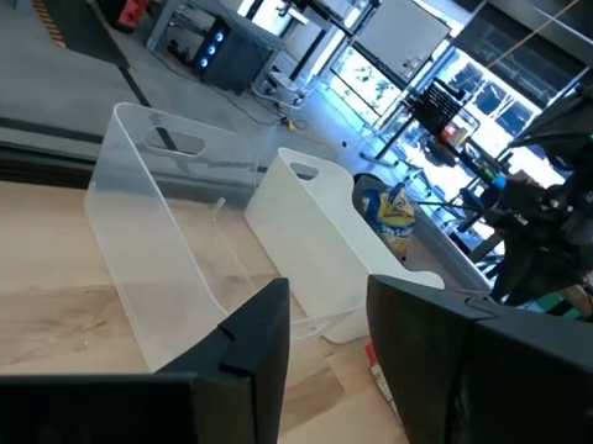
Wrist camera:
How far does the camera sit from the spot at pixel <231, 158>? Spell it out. Thirty-seven centimetres.
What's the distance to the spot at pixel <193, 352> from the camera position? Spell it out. Six centimetres.
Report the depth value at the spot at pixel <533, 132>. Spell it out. Forty-two centimetres.
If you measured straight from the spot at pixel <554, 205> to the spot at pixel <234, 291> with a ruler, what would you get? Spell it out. Thirty-four centimetres.
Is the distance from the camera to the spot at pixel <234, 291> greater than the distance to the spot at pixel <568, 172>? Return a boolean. False
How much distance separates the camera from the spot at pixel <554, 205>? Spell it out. Forty-two centimetres.
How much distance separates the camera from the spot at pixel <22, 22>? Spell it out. Two hundred fifteen centimetres.
